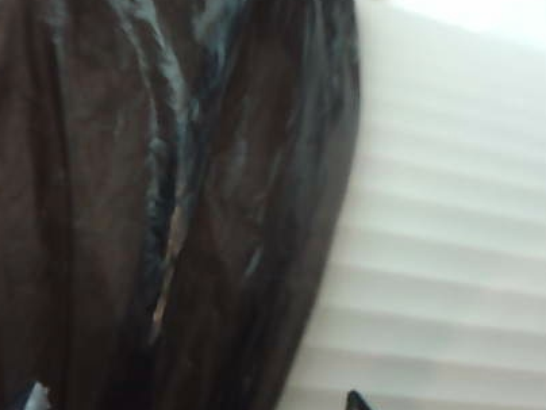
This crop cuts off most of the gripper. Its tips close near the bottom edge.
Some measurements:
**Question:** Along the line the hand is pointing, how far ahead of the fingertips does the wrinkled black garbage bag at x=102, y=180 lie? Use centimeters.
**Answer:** Still 4.5 centimeters.

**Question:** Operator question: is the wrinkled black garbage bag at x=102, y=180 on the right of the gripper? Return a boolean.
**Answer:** false

